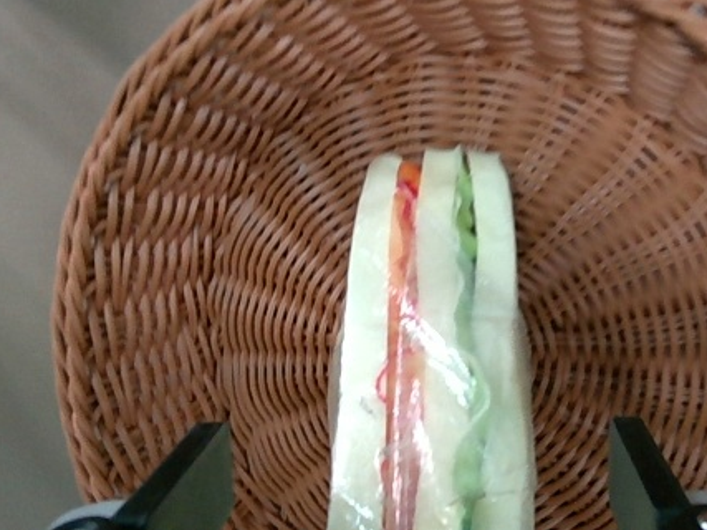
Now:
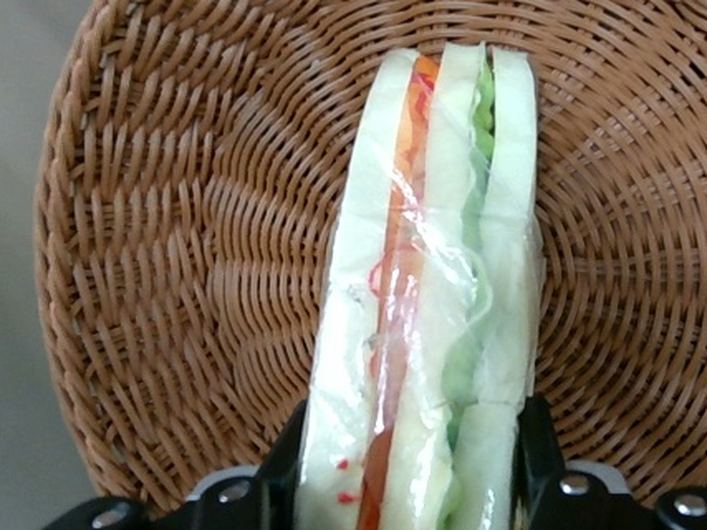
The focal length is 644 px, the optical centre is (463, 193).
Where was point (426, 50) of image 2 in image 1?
[405, 152]
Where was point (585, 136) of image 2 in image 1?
[554, 221]
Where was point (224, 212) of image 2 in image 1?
[228, 309]
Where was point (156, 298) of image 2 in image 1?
[170, 396]
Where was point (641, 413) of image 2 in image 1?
hidden
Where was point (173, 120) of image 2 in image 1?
[174, 229]
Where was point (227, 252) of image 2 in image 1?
[233, 345]
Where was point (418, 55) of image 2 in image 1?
[400, 161]
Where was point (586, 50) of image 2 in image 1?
[548, 142]
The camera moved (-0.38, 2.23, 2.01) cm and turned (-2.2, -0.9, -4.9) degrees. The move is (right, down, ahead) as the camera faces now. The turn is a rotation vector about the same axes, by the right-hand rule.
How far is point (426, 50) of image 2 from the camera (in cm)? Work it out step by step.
In image 1: (405, 152)
Lens distortion: small
Without the rotation = (405, 152) rotated by (2.2, 0.9, 4.9) degrees = (420, 123)
Shift in y = 123 - 50 = 73 px
Pixels from centre = 123 - 193 = -70 px
Depth = (focal length * move down - pixels from centre * move ahead) / shift = (644 * 2.23 - (-70) * 2.01) / 73 = (1436.12 - (-140.7)) / 73 = 1576.82 / 73 = 21.6 cm
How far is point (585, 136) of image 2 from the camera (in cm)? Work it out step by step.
In image 1: (554, 221)
Lens distortion: small
Without the rotation = (554, 221) rotated by (2.2, 0.9, 4.9) degrees = (563, 204)
Shift in y = 204 - 136 = 68 px
Pixels from centre = 204 - 193 = 11 px
Depth = (focal length * move down - pixels from centre * move ahead) / shift = (644 * 2.23 - 11 * 2.01) / 68 = (1436.12 - 22.11) / 68 = 1414.01 / 68 = 20.8 cm
